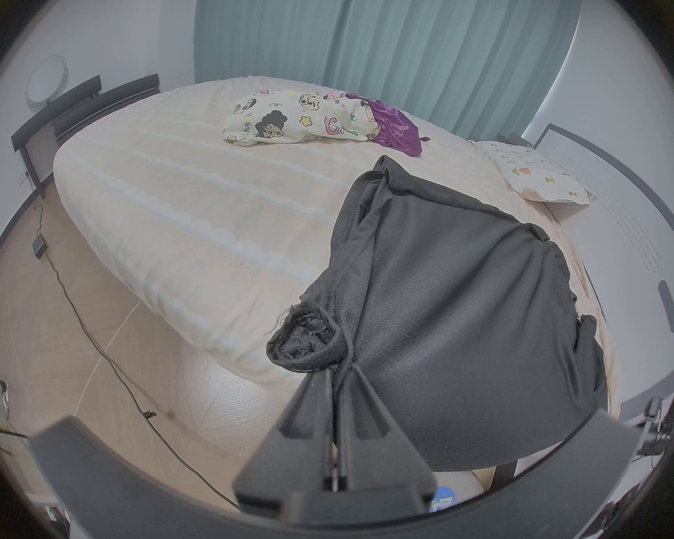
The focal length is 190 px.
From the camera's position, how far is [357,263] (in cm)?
15.1

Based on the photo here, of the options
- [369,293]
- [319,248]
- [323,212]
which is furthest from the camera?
[323,212]

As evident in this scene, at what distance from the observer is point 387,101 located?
1154 millimetres

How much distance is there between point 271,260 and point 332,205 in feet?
0.335

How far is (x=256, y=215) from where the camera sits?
0.594 ft

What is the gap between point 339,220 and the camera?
0.615ft

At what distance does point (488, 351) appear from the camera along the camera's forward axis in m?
0.134

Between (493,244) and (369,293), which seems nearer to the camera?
(369,293)

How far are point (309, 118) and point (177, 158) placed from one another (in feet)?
0.748

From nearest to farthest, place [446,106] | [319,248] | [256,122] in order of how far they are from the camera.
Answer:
1. [319,248]
2. [256,122]
3. [446,106]

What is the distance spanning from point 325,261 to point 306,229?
4.2 centimetres

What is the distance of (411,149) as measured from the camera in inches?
14.89

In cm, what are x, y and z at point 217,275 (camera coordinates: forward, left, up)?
(13.9, 9.6, -0.5)

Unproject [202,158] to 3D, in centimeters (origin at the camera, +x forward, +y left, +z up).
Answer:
(22.3, 20.1, 16.7)

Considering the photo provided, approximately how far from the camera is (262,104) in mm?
247

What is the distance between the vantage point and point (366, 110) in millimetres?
327

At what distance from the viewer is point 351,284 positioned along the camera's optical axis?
13.8 centimetres

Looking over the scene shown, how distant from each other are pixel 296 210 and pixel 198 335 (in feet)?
0.504

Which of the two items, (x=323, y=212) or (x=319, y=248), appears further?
(x=323, y=212)

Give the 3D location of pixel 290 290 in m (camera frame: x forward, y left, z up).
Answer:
(0.146, 0.036, -0.016)

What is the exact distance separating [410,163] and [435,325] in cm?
35.5

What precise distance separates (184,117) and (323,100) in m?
0.362

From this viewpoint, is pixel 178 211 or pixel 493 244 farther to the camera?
pixel 493 244
